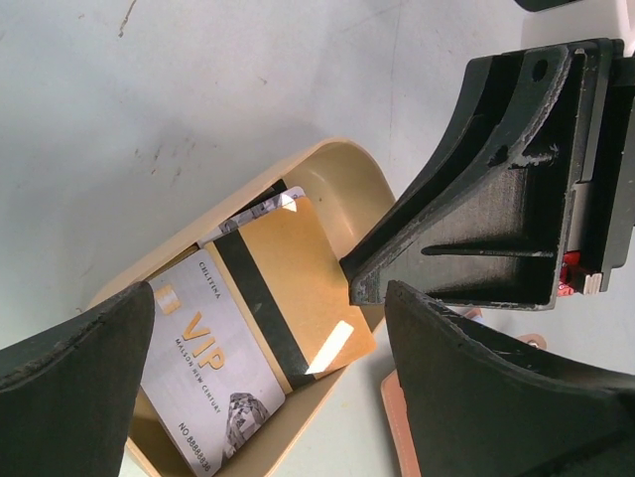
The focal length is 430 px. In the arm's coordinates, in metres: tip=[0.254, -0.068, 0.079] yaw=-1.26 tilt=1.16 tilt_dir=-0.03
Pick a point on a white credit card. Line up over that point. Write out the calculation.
White credit card: pixel (210, 387)
Spot straight below the gripper: (203, 295)
Gap right in the picture ≈ 0.005 m
Gap up in the picture ≈ -0.039 m
Picture right, in the arm's axes = (cos(yaw), sin(yaw)) = (cos(-1.26), sin(-1.26)) = (0.306, -0.952)
Picture up, in the arm's axes = (-sin(yaw), cos(yaw)) = (0.952, 0.306)
Move = gap right · picture right + gap up · picture up = 0.005 · (0.306, -0.952) + (-0.039) · (0.952, 0.306) = (-0.036, -0.017) m
New position = tip + move = (0.254, -0.068) + (-0.036, -0.017) = (0.218, -0.085) m
Length of the move = √((-0.036)² + (-0.017)²) = 0.040 m
Lined up to begin with (within 0.02 m)? 0.040 ≥ 0.02, so no
